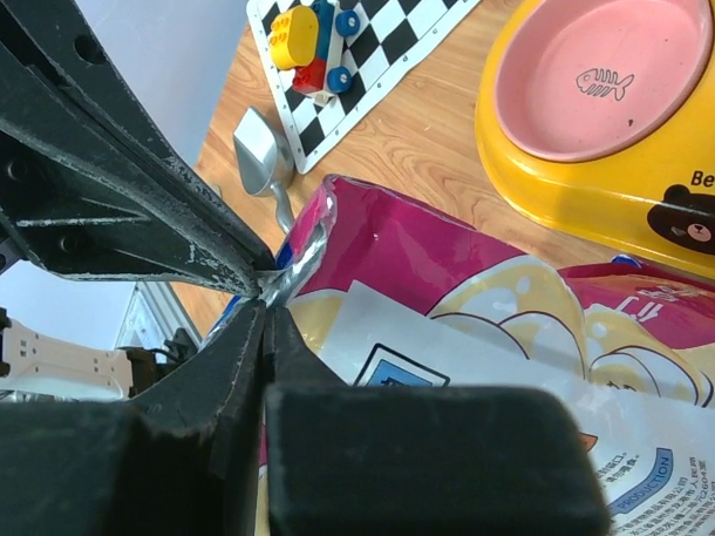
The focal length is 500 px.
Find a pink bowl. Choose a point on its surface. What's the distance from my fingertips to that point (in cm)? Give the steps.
Where the fingertips would meet: pixel (266, 312), depth ≈ 14.9 cm
Pink bowl: pixel (607, 54), depth ≈ 33.8 cm
Ahead = object depth - fingertip depth = 33.8 - 14.9 = 18.9 cm
Right of the fingertips ≈ 22.4 cm
Down from the fingertips ≈ -15.2 cm
Total distance = √(ahead² + right² + down²) = √(18.9² + 22.4² + (-15.2)²) = 33.0 cm
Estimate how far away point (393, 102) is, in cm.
51.1
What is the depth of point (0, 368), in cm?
45.2
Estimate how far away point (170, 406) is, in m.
0.08
